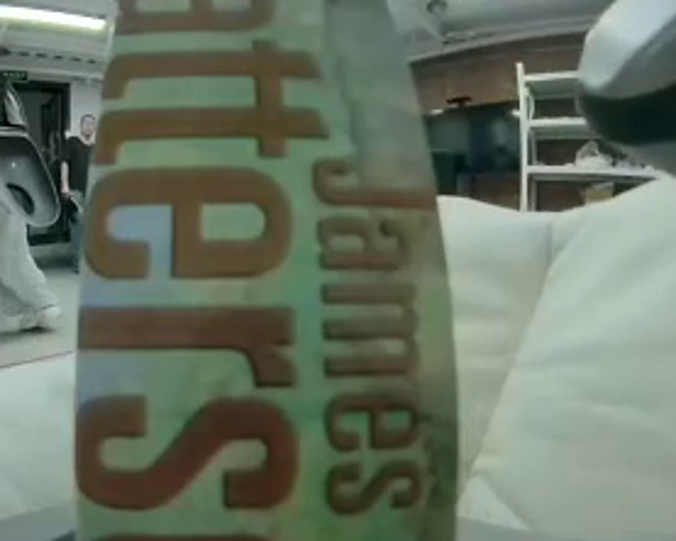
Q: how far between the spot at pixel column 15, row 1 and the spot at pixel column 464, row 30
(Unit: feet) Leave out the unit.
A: 15.7
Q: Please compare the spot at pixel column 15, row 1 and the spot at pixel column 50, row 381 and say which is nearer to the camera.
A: spot at pixel column 50, row 381
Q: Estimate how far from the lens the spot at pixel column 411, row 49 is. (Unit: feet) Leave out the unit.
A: 15.0
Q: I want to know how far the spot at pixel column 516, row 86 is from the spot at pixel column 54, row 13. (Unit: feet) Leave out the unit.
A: 15.2
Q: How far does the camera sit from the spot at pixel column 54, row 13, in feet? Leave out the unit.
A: 7.4
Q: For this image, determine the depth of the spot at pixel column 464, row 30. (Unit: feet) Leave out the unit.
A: 13.7
